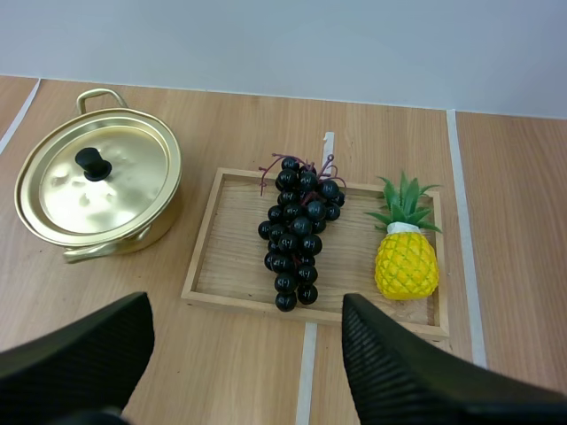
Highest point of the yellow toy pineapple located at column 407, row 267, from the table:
6.8 cm.
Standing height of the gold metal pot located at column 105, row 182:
10.0 cm.
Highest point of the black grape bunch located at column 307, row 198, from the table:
6.2 cm.
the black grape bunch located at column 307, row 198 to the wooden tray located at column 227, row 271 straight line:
11.7 cm.
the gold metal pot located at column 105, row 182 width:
16.8 cm.
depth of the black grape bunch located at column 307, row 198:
36.8 cm.
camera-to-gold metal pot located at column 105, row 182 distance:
34.4 cm.
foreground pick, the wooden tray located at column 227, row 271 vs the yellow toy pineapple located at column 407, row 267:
The yellow toy pineapple.
